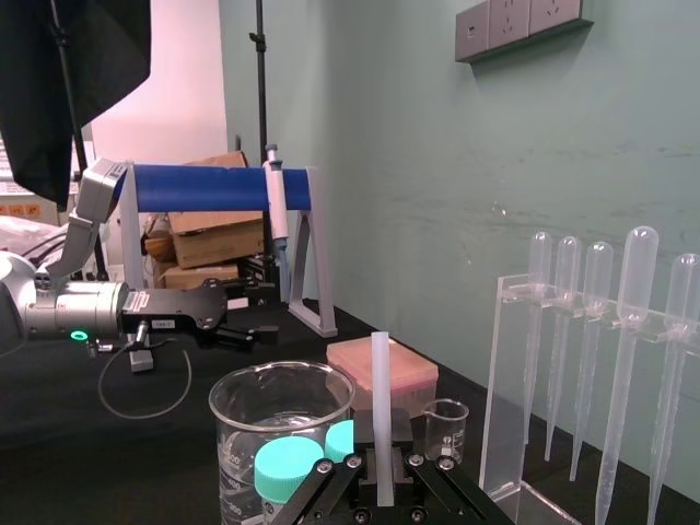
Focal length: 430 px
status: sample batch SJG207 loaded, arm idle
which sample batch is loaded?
Sample batch SJG207 is loaded.
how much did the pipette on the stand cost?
Can't tell from the photo.
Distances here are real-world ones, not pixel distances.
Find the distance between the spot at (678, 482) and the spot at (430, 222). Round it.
65 cm.
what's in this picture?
A lab bench with a black cover holds glass beakers, a rack of plastic droppers, a pipette on a stand and a robot arm, with a gripper in the foreground holding a white stick.
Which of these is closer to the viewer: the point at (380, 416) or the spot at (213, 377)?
The point at (380, 416).
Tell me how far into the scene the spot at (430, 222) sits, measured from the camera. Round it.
101 cm.
